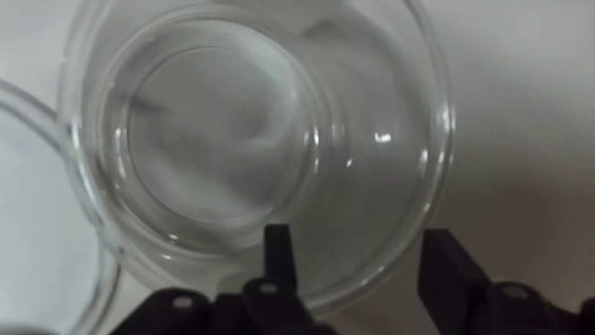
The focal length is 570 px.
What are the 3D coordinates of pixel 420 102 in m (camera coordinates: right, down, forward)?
(0.055, -0.029, 0.264)

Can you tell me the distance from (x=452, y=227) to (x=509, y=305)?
156mm

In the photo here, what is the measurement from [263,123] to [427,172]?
0.276 ft

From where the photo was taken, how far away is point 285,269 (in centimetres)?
13.8

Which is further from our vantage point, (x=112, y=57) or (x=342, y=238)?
(x=342, y=238)

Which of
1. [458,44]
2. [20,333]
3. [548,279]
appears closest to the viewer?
[20,333]

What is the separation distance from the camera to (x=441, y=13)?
27.3 cm

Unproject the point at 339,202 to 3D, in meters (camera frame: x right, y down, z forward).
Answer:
(0.018, 0.015, 0.247)

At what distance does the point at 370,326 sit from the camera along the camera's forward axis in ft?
0.847

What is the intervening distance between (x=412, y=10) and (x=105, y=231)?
16.5 cm

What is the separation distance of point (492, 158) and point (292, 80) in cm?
11.3

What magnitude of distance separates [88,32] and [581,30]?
0.242 meters

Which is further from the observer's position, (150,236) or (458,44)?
(458,44)

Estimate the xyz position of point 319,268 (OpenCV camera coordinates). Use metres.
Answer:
(0.009, 0.043, 0.242)

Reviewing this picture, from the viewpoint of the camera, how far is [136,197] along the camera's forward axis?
213 millimetres

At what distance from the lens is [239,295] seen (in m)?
0.130

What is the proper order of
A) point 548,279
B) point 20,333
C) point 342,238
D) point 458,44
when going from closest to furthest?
point 20,333 < point 342,238 < point 458,44 < point 548,279

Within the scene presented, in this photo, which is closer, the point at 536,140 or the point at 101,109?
the point at 101,109

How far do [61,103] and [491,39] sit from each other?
0.653 ft

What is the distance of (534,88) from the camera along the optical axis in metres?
0.294

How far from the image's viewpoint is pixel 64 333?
0.208 m

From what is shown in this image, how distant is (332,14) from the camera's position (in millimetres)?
245

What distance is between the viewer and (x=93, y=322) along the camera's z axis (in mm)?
211
